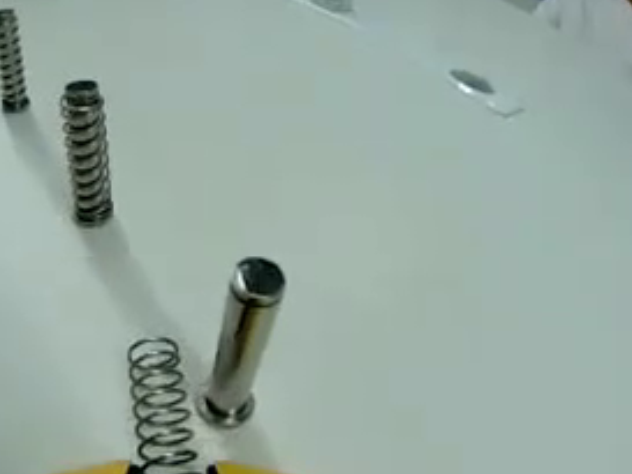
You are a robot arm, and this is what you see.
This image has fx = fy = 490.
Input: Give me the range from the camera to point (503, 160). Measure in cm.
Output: 29.7 centimetres
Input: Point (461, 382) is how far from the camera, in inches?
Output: 6.5 inches
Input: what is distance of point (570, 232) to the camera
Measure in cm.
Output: 25.8 centimetres
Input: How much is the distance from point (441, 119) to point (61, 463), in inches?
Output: 11.6 inches
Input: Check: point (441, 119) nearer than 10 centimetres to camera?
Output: Nope
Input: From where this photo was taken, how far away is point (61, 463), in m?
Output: 0.107 metres
